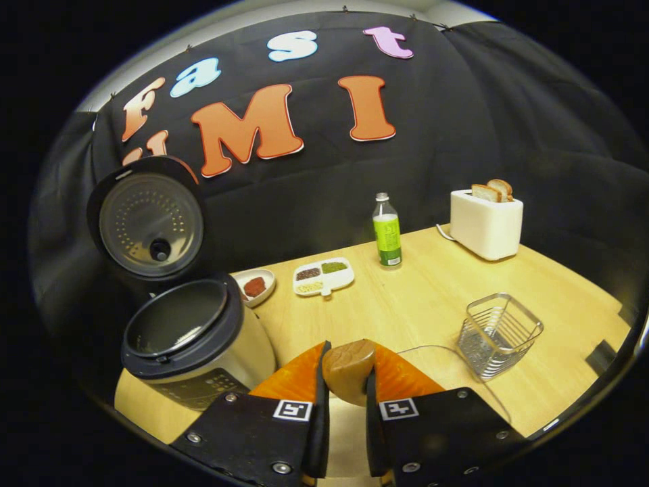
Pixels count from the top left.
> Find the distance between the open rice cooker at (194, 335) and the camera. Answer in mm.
I'd say 202 mm.
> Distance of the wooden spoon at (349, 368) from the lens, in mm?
Its depth is about 88 mm.
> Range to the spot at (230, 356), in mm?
It's 209 mm away.
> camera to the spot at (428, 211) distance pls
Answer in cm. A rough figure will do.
Maybe 76 cm.
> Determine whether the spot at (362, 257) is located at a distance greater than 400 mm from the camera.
yes
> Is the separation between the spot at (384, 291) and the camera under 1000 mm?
yes
